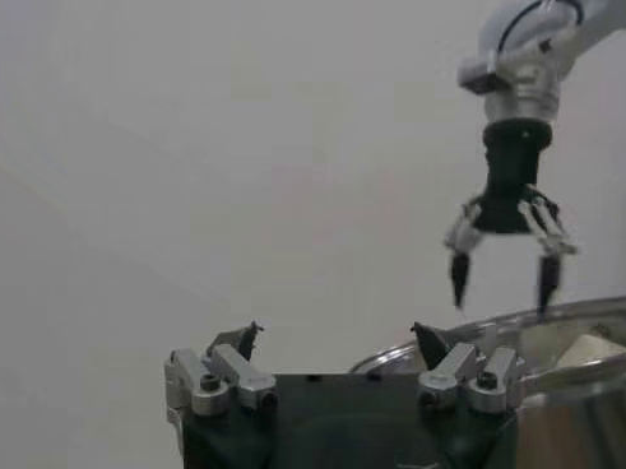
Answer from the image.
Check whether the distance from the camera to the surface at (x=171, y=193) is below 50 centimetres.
No.
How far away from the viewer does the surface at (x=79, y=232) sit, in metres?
0.648 metres.
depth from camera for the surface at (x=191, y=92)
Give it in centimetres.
70.9 centimetres.
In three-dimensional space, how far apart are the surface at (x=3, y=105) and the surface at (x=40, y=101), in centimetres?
5.3 centimetres.
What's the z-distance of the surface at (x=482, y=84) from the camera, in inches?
16.0 inches.
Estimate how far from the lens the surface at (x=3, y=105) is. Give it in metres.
0.652 metres.
